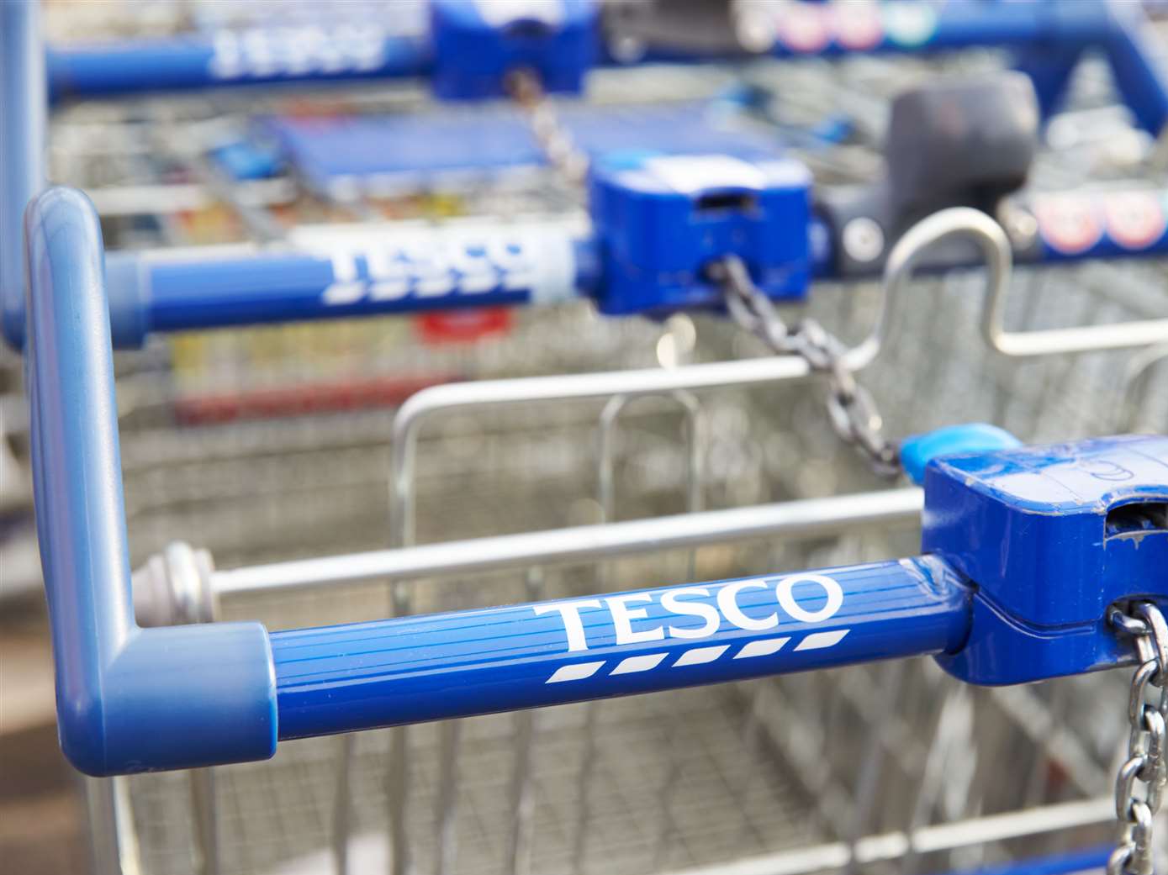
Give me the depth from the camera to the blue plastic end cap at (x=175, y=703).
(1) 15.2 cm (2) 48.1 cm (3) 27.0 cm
2

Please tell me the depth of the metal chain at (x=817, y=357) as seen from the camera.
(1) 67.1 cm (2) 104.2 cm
1

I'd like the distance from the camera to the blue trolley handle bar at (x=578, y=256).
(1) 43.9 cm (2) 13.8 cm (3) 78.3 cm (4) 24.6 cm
3

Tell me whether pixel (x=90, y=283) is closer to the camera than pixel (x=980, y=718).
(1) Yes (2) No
1

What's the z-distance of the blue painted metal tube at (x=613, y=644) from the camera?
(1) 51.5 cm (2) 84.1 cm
1

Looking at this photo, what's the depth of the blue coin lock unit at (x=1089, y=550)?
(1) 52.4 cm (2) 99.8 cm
1

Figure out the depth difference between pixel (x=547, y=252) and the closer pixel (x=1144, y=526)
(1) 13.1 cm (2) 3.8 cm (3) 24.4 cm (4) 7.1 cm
3

